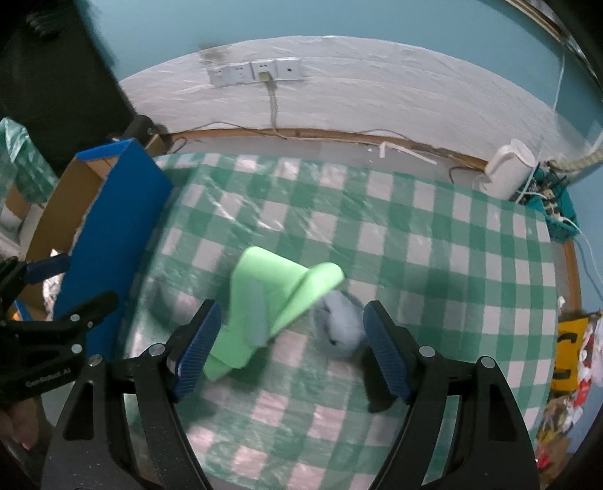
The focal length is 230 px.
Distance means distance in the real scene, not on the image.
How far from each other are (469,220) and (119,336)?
1.649 feet

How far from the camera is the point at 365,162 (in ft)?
2.540

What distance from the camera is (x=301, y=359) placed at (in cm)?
21.9

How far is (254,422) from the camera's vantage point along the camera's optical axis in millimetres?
187

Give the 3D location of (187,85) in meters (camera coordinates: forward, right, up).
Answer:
(0.698, -0.411, 0.626)

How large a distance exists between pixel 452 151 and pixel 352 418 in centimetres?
94.8

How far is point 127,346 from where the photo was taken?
0.223m

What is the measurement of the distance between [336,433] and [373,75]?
83.5 centimetres

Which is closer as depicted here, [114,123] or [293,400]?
[293,400]

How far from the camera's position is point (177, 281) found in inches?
9.88

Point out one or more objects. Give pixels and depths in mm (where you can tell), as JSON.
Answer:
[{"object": "light green folded cloth", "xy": [271, 298], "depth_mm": 242}, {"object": "box", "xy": [113, 226], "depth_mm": 226}, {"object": "green checked tablecloth", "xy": [433, 245], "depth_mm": 246}, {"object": "yellow bag", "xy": [569, 351]}, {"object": "grey-blue rolled sock", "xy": [341, 328], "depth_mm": 190}]

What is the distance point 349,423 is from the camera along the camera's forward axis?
0.589ft

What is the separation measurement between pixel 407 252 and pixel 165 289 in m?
0.290

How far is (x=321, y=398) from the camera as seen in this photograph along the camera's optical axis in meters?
0.197

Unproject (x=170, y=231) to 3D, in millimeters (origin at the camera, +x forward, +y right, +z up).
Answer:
(273, -157, 16)

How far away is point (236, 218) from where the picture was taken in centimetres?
28.4

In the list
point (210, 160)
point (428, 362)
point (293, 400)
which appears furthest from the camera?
point (210, 160)

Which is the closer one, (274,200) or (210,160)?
(274,200)
